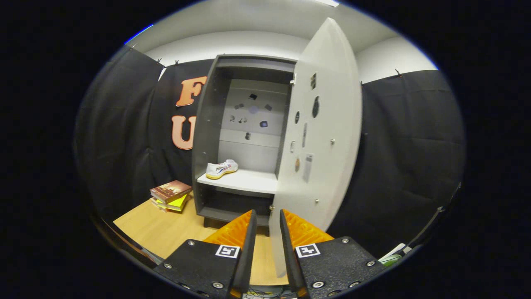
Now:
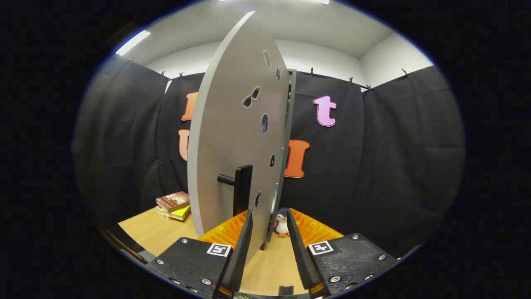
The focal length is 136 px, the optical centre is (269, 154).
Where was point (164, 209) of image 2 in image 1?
[160, 200]
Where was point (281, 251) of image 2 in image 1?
hidden
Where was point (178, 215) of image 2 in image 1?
[175, 206]
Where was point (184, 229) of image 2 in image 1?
[183, 221]
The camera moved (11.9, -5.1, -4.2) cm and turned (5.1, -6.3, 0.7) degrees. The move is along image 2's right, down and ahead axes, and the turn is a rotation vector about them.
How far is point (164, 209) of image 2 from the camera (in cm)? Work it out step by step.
Same point in image 1: (160, 200)
Lens distortion: too large to triangulate
Depth by eye: about 55.2 cm
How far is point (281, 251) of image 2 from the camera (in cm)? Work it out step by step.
Same point in image 1: hidden, so can't triangulate
Depth by eye: about 48.7 cm
